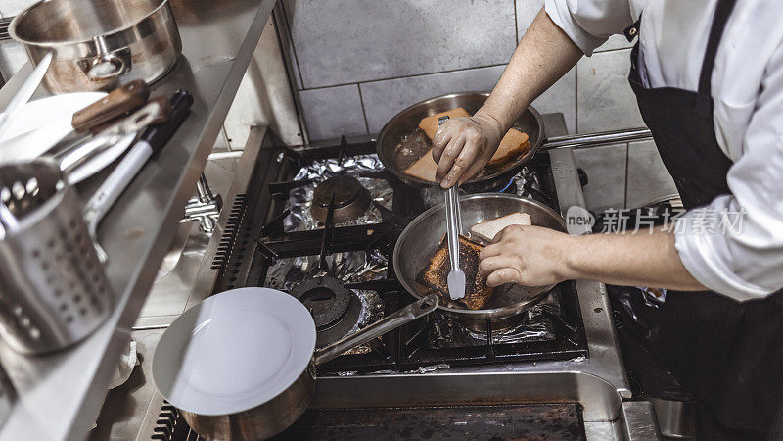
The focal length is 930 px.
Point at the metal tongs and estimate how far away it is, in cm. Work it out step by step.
Pixel: (453, 237)
Endpoints: (445, 116), (457, 298)
Size in the image = sqrt((457 - 445)^2 + (298 - 116)^2) = 182 px
True size ≈ 27.0 cm
Depth = focal length * true size / size in the image = 930 * 27.0 / 182 = 138.0 cm
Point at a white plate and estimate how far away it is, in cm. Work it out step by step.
Pixel: (233, 351)
Endpoints: (155, 384), (311, 319)
Size in the image = sqrt((311 - 155)^2 + (384 - 319)^2) = 169 px
True size ≈ 22.2 cm
Depth = focal length * true size / size in the image = 930 * 22.2 / 169 = 122.2 cm
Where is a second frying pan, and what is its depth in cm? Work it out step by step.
Pixel: (415, 143)
Endpoints: (378, 139), (542, 141)
Size in the image = sqrt((542 - 378)^2 + (141 - 139)^2) = 164 px
True size ≈ 30.2 cm
Depth = focal length * true size / size in the image = 930 * 30.2 / 164 = 171.3 cm
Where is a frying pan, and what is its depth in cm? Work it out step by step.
Pixel: (472, 215)
Endpoints: (393, 254), (564, 230)
Size in the image = sqrt((564 - 393)^2 + (254 - 230)^2) = 173 px
True size ≈ 27.5 cm
Depth = focal length * true size / size in the image = 930 * 27.5 / 173 = 147.8 cm
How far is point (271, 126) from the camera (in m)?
1.849
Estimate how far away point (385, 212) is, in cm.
160.9
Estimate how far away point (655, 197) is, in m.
1.985
